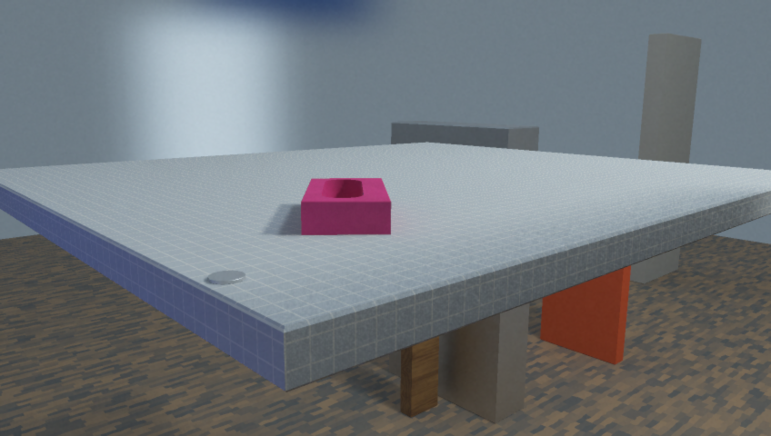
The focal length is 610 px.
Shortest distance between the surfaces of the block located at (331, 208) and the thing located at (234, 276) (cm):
10 cm
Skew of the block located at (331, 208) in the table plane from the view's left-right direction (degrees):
87°
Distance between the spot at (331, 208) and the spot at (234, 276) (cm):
12 cm
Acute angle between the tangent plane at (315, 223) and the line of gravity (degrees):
0°
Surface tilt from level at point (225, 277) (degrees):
2°
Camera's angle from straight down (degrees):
79°
